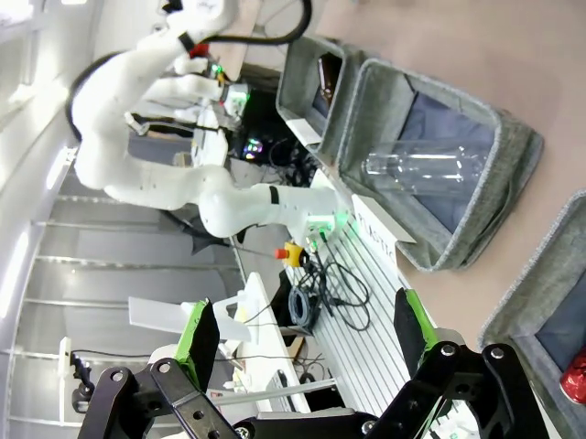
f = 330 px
Need depth of the basket at pixel column 540, row 275 from the camera. I need it in meters. Number only.
Answer: 0.30
Does the point at column 34, row 340 fall at a range of less than 1m from the camera?
Answer: no
How far from the camera would you say the point at column 557, row 71 is, in meters? Number only.
Answer: 0.29
closer to camera: the point at column 47, row 298 or the point at column 70, row 80?
Answer: point at column 47, row 298
Verify: the point at column 498, row 43 has smaller depth from the camera than the point at column 11, row 207.
Answer: yes
Checking: how far is the point at column 11, row 207 from the basket at pixel column 540, row 275, in meters? Number only.
Answer: 3.70
